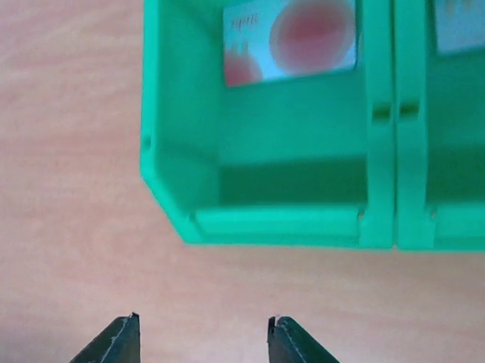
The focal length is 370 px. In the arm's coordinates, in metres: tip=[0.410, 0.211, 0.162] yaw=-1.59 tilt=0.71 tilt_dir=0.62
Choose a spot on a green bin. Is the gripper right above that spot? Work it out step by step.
Green bin: at (279, 181)
Going straight down, the gripper lands at: (313, 280)
Gap right in the image ≈ -0.019 m
Gap up in the image ≈ 0.064 m
Image right, in the arm's axes = (cos(yaw), sin(yaw)) = (cos(-1.59), sin(-1.59)) = (-0.019, -1.000)
Image up, in the arm's axes = (-sin(yaw), cos(yaw)) = (1.000, -0.019)
Move = gap right * image right + gap up * image up = -0.019 * (-0.019, -1.000) + 0.064 * (1.000, -0.019) = (0.064, 0.018) m
Target = tip + move = (0.410, 0.211) + (0.064, 0.018) = (0.474, 0.229) m
Distance to move = sqrt(0.064^2 + 0.018^2) = 0.066 m
Lined up (within 0.02 m)? 0.066 >= 0.02, so no
